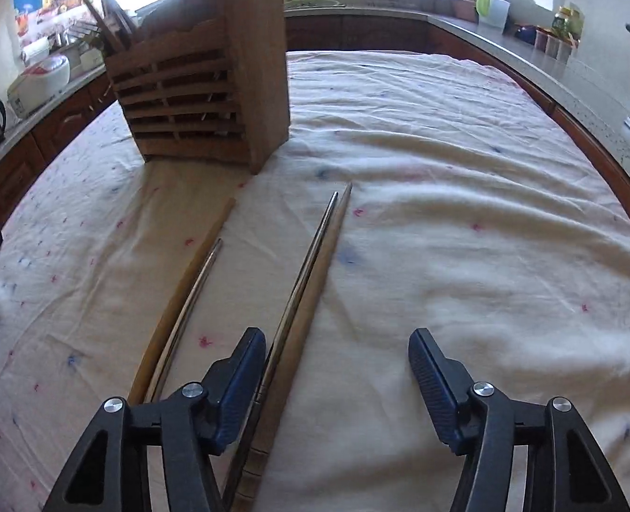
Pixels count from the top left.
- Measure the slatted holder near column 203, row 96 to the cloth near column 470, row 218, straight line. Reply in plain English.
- My estimate is 19.7 centimeters.
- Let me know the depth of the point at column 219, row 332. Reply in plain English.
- I'd estimate 13.0 centimeters.
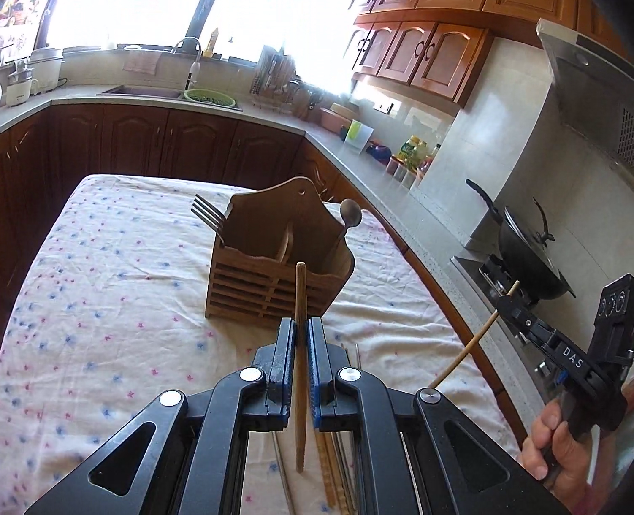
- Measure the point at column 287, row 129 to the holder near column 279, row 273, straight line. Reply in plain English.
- My estimate is 119.3 centimeters.
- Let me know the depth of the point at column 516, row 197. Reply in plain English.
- I'd estimate 71.7 centimeters.
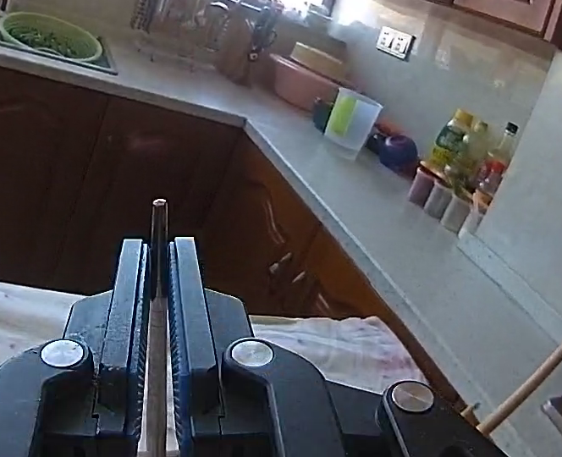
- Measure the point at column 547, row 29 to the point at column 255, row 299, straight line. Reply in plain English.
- My estimate is 82.8 centimeters.
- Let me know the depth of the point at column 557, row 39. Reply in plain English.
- I'd estimate 88.3 centimeters.
